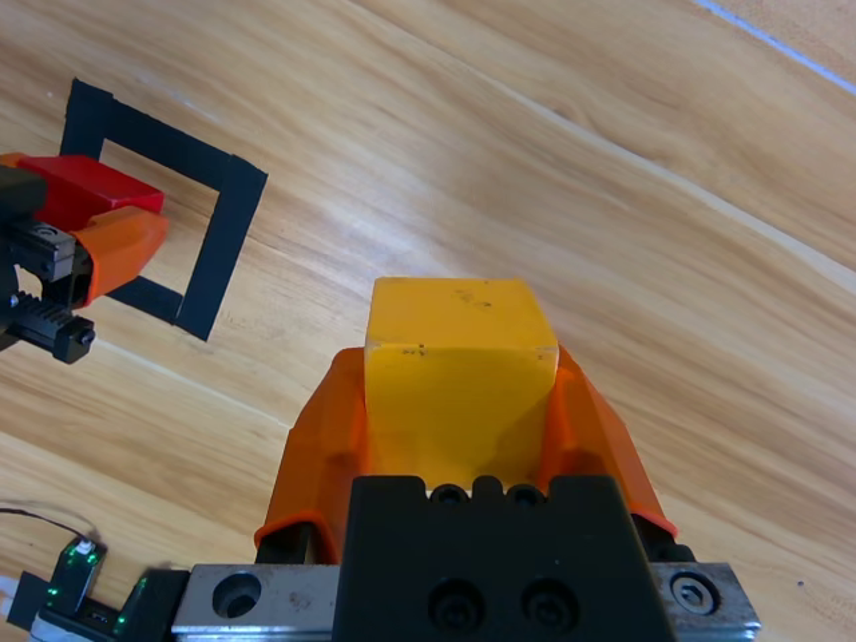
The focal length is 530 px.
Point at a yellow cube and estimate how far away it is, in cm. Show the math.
Location: (462, 351)
Endpoints: (365, 383), (553, 383)
Size in pixels = 553 − 365 = 188 px
Real size ≈ 4.2 cm
Distance from the camera = focal length × real size / size in pixels = 530 × 4.2 / 188 = 11.8 cm
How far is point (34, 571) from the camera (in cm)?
36.5
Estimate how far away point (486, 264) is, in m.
0.272
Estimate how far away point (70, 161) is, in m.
0.226
